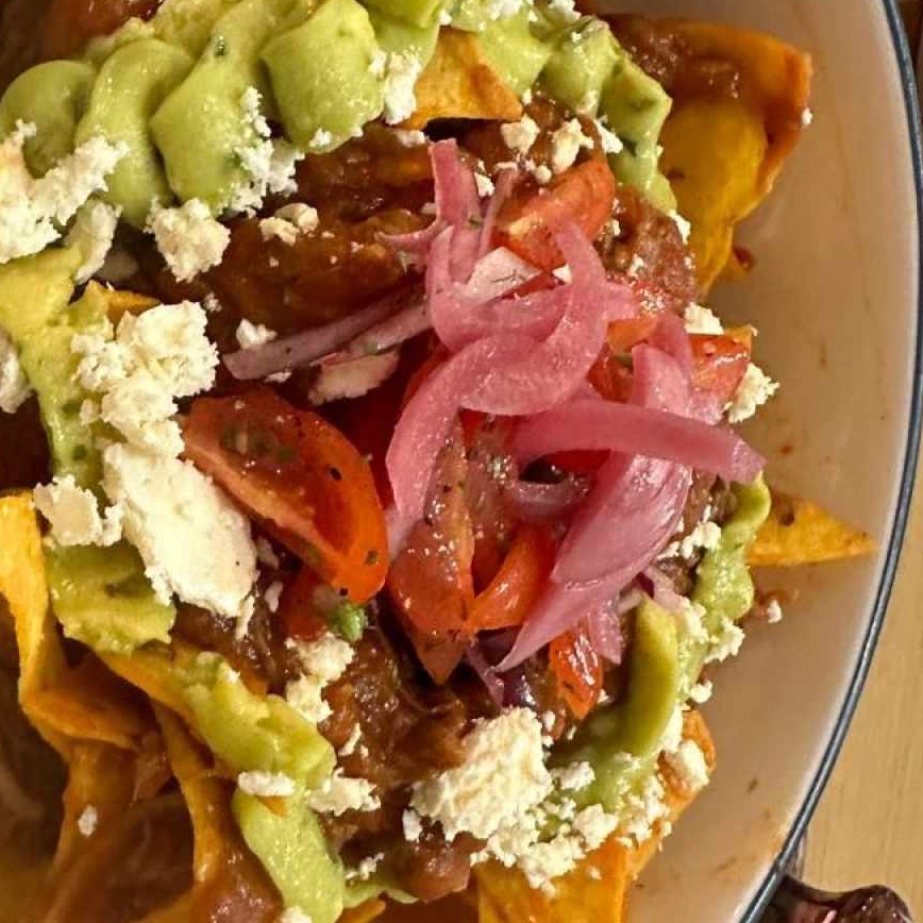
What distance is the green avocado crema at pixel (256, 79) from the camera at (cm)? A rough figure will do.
33 cm.

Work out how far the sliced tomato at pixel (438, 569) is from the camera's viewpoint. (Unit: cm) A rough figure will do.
34 cm.

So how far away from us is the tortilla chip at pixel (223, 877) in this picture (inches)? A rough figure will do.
13 in.

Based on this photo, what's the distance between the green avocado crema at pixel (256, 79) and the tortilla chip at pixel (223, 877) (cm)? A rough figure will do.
11 cm.

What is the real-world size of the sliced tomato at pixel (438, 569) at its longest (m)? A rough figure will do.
0.03 m.

